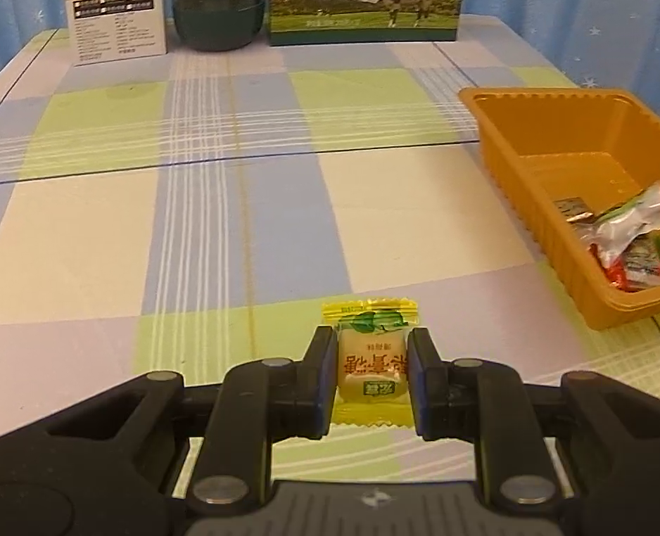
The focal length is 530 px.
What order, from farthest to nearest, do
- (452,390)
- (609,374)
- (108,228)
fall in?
(108,228) → (609,374) → (452,390)

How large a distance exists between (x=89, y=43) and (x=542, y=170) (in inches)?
22.84

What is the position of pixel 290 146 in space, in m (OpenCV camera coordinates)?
(-0.038, -0.114, 0.490)

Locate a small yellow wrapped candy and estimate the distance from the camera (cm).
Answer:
(371, 365), 14.4 cm

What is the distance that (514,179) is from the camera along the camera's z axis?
1.323 feet

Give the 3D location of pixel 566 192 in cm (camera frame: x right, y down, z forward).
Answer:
(22.2, -6.8, 45.6)

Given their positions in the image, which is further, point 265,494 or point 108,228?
point 108,228

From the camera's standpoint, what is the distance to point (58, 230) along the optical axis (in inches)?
15.64

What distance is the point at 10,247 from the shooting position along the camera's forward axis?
0.380m

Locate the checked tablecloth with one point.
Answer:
(176, 217)

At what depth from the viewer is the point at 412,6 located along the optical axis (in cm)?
65.6

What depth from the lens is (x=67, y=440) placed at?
70 millimetres

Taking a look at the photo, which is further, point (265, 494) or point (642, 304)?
point (642, 304)

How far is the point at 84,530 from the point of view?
5.3 centimetres

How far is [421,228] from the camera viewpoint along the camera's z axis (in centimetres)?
41.6

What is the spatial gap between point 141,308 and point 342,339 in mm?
239

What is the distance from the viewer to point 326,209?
43.0 centimetres

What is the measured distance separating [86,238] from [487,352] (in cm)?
31.4

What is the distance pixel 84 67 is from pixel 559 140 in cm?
59.3

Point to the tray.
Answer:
[628,311]
